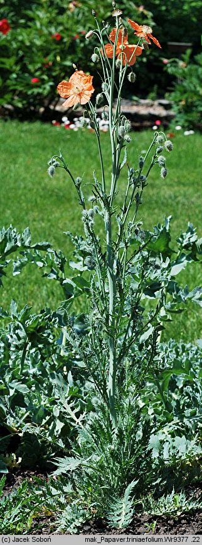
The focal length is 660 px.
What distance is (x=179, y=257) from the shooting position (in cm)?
266

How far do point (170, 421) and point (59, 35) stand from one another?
25.4 ft

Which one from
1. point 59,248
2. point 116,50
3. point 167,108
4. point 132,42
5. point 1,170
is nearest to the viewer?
point 116,50

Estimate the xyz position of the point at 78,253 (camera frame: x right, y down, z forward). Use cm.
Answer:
(-9, -8, 273)

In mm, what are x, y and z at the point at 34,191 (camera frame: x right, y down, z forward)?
(-613, -753, 6109)

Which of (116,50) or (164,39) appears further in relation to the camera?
(164,39)

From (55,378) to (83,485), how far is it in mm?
503

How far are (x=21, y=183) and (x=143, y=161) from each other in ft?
14.6

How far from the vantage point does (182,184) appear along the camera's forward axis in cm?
644

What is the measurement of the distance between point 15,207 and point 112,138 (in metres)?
3.68

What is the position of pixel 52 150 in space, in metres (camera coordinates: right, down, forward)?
(-0.54, -1.35, 7.29)

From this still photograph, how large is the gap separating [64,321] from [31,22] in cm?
850

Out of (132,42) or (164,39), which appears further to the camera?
(164,39)

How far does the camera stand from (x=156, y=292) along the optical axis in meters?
2.55

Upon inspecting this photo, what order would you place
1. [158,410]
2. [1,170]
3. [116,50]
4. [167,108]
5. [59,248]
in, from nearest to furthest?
[116,50]
[158,410]
[59,248]
[1,170]
[167,108]

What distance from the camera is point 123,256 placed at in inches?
82.5

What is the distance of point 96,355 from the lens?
2.10 m

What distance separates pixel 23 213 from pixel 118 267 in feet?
11.4

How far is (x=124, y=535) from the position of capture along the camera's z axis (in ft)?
6.53

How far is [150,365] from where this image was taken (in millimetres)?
2137

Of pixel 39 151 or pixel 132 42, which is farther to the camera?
pixel 132 42

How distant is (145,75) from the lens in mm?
11445

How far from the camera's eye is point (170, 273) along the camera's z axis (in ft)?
8.38
